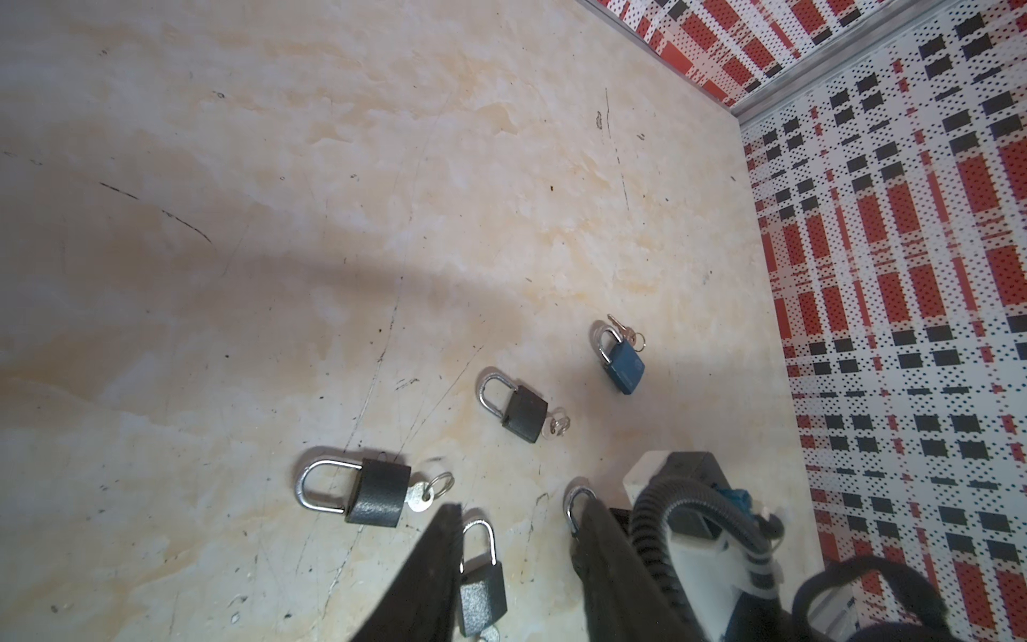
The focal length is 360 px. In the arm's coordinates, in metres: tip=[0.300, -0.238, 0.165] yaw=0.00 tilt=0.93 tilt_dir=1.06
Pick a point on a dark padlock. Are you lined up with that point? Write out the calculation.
Dark padlock: at (376, 500)
Going straight down, the gripper lands at: (380, 479)
Gap right in the image: about -0.001 m
Gap up in the image: about -0.010 m
Image right, in the arm's axes = (cos(yaw), sin(yaw)) = (cos(0.00), sin(0.00)) = (1.000, 0.000)
Image up, in the arm's axes = (-sin(yaw), cos(yaw)) = (0.000, 1.000)
Move = gap right * image right + gap up * image up = -0.001 * (1.000, 0.000) + (-0.010) * (0.000, 1.000) = (-0.001, -0.010) m
Target = tip + move = (0.300, -0.238) + (-0.001, -0.010) = (0.299, -0.248) m
Length of the move = sqrt((-0.001)^2 + (-0.010)^2) = 0.010 m
Lined up (within 0.02 m)? 0.010 < 0.02, so yes
